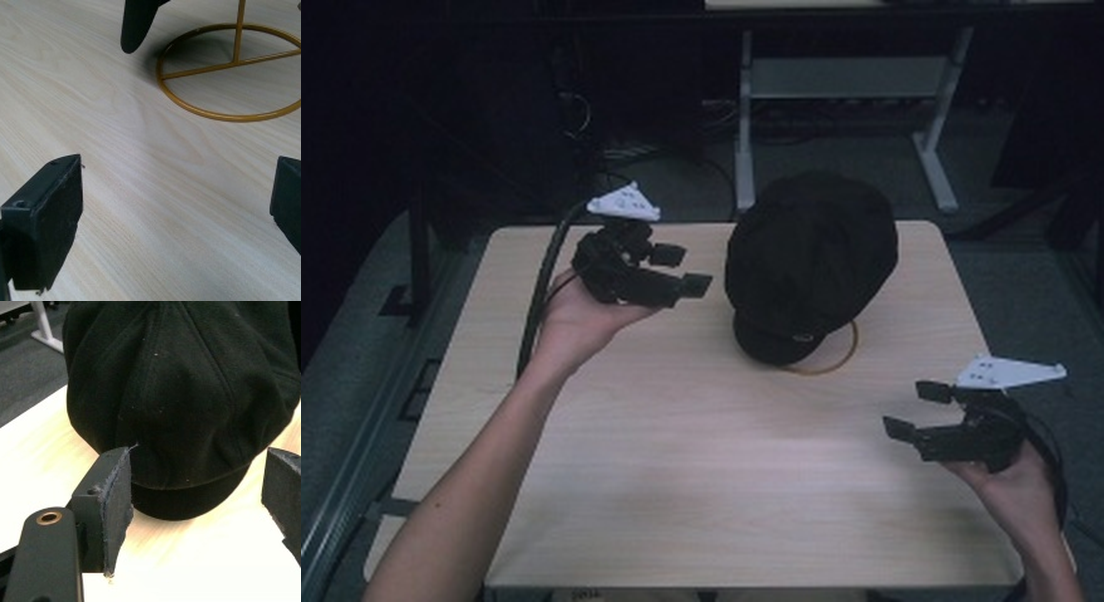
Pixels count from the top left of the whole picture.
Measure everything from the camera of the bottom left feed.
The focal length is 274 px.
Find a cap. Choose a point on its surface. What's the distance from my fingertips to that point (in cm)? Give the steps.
Where the fingertips would meet: pixel (197, 469), depth ≈ 11.4 cm
Cap: pixel (178, 394), depth ≈ 18.7 cm
Ahead = object depth - fingertip depth = 18.7 - 11.4 = 7.3 cm
Right of the fingertips ≈ -0.7 cm
Down from the fingertips ≈ -4.6 cm
Distance = sqrt(ahead^2 + right^2 + down^2) = sqrt(7.3^2 + (-0.7)^2 + (-4.6)^2) = 8.7 cm
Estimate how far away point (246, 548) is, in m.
0.33
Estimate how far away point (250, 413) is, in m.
0.21
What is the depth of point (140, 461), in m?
0.22
